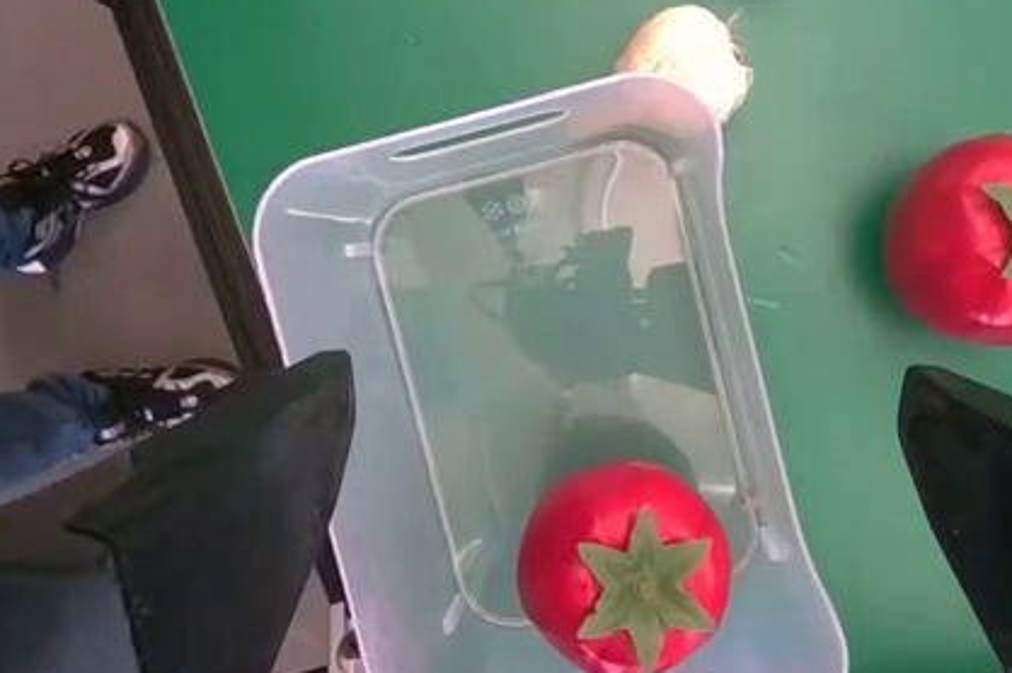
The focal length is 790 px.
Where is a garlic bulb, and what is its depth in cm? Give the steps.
Pixel: (681, 47)
Opposite edges: (640, 28), (748, 82)
Span in pixels = sqrt((748 - 640)^2 + (82 - 28)^2) = 121 px
Physical span ≈ 4.2 cm
Depth = focal length * physical span / span in pixels = 790 * 4.2 / 121 = 27.4 cm
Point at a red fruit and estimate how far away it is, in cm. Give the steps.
Pixel: (625, 548)
Opposite edges: (548, 492), (701, 644)
Span in pixels = sqrt((701 - 548)^2 + (644 - 492)^2) = 216 px
Physical span ≈ 6.6 cm
Depth = focal length * physical span / span in pixels = 790 * 6.6 / 216 = 24.1 cm
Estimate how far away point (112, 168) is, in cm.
118.2
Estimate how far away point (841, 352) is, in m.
0.299
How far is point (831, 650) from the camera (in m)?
0.228
